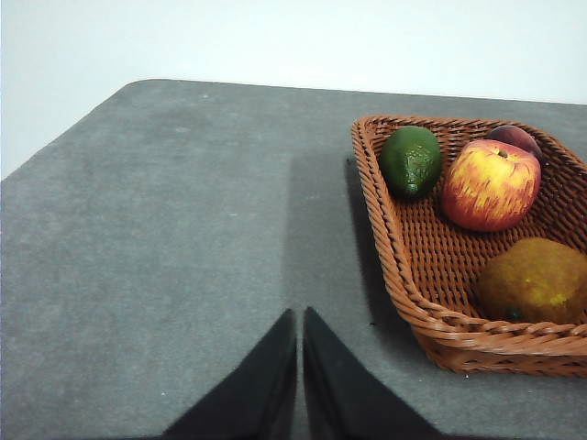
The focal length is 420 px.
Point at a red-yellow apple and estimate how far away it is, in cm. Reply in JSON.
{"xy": [491, 183], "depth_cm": 31.1}
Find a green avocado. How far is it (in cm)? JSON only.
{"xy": [412, 160], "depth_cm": 35.7}
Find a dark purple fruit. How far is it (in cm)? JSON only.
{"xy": [515, 137], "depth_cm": 36.7}
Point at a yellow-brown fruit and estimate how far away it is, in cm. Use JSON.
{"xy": [534, 280], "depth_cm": 24.0}
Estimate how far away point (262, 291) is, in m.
0.291
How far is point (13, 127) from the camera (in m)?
0.725
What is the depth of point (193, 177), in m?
0.421
